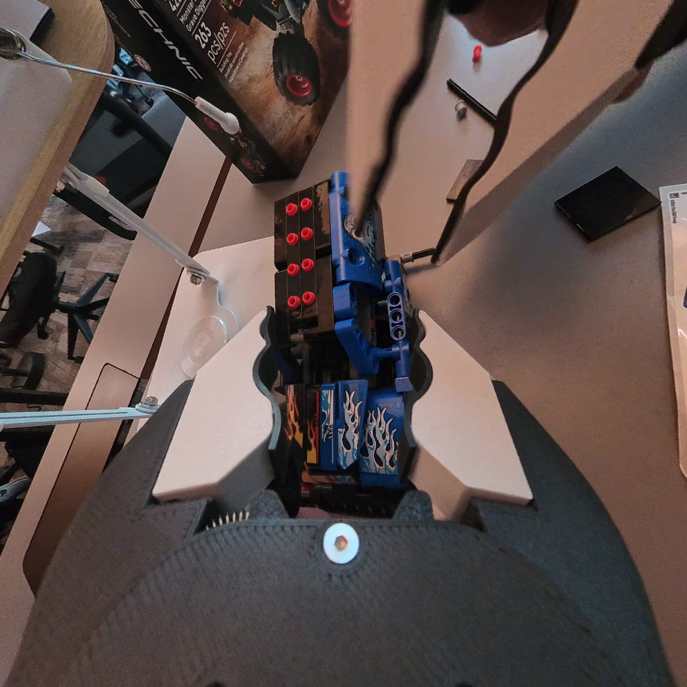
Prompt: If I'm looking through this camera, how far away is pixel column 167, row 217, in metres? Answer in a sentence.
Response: The camera is separated from pixel column 167, row 217 by 0.404 m.

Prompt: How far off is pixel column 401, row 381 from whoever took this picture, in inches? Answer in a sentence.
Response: Along the camera's viewing axis, pixel column 401, row 381 is 5.0 in out.

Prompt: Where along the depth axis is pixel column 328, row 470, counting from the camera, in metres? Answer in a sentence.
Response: Seen from the camera, pixel column 328, row 470 lies at a depth of 0.133 m.

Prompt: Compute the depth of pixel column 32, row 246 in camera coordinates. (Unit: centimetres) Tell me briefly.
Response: The depth of pixel column 32, row 246 is 307.3 cm.

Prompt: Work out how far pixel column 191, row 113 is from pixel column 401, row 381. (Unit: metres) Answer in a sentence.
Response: The actual distance between pixel column 191, row 113 and pixel column 401, row 381 is close to 0.297 m.

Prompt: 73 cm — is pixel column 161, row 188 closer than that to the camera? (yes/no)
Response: Yes

